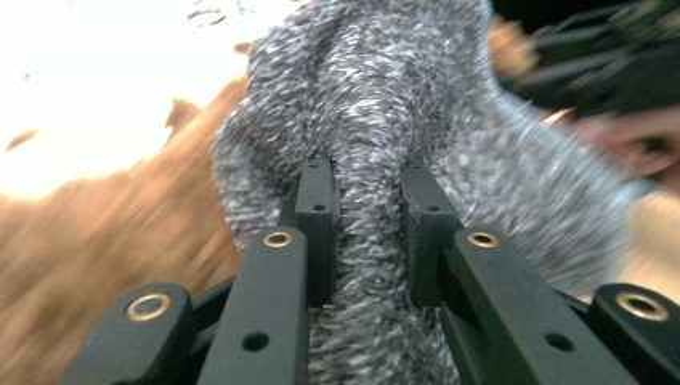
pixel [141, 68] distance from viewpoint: 39.4 cm
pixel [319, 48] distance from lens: 11.5 cm
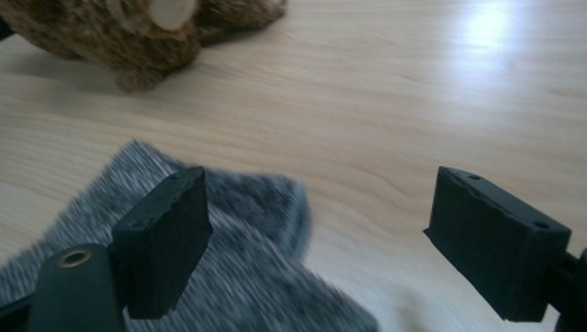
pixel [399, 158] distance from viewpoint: 18.0 cm
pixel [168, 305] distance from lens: 6.7 cm
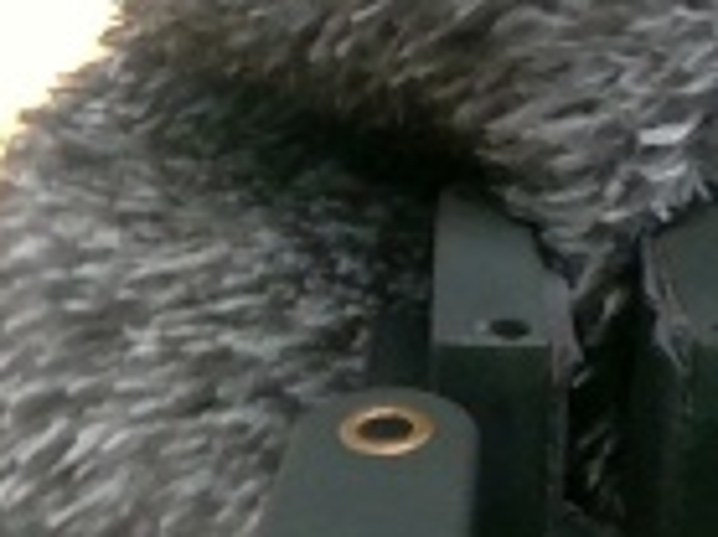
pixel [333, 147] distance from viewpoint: 11.5 cm
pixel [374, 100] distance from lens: 10.7 cm
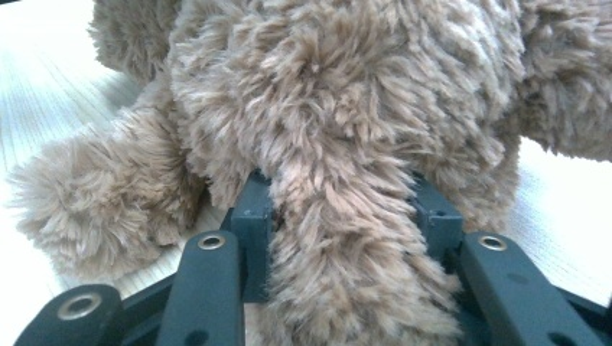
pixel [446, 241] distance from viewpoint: 7.4 cm
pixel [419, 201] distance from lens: 7.8 cm
